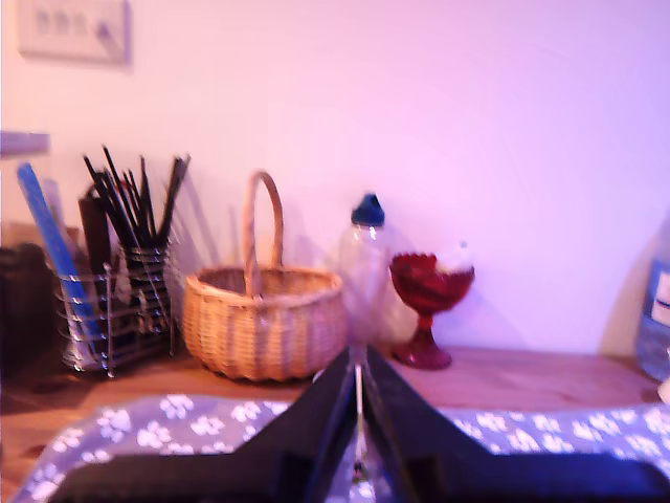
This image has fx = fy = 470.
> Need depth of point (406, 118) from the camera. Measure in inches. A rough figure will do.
27 in from the camera.
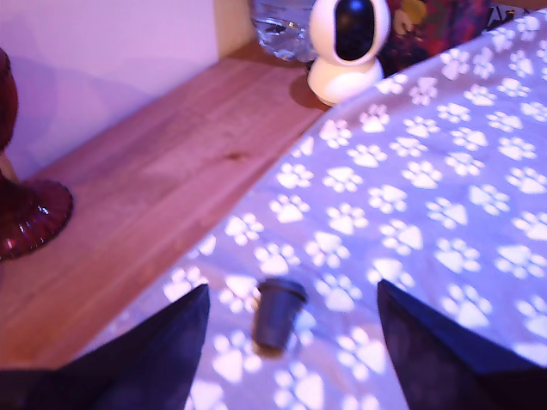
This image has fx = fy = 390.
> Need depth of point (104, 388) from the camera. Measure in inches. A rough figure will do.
3 in from the camera.
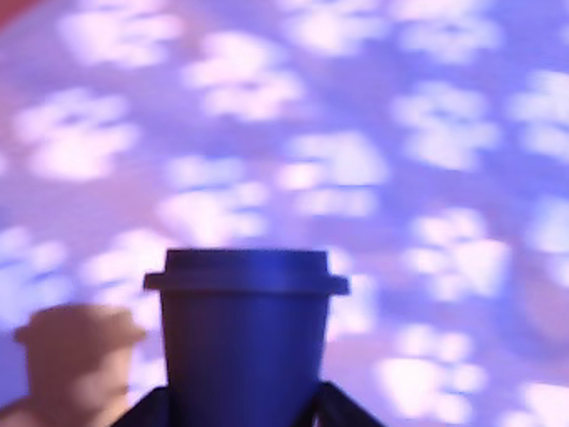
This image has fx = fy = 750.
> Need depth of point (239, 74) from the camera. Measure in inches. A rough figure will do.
10 in from the camera.
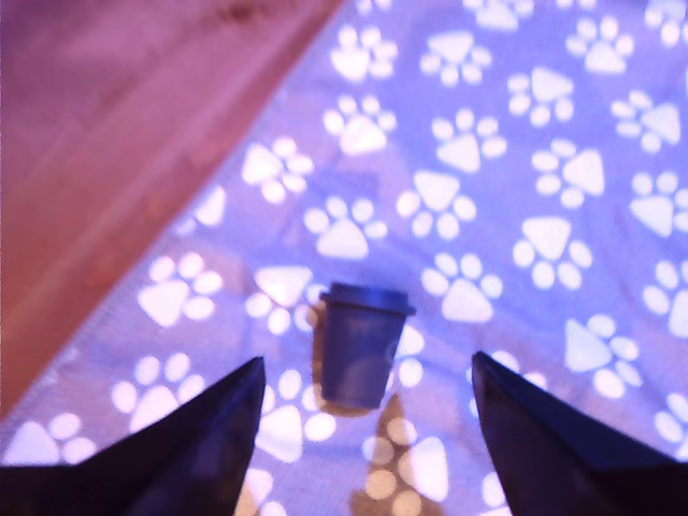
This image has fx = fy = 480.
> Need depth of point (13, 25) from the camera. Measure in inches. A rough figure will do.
10 in from the camera.
